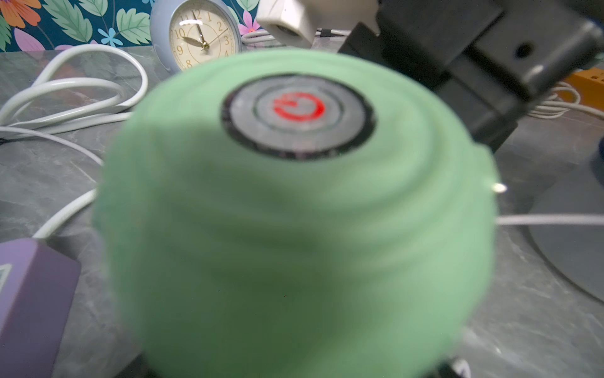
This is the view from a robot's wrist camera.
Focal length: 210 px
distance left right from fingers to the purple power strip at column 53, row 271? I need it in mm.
It comes to 135mm left.

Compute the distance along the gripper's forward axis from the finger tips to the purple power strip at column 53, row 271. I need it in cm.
About 2.5cm, forward only.

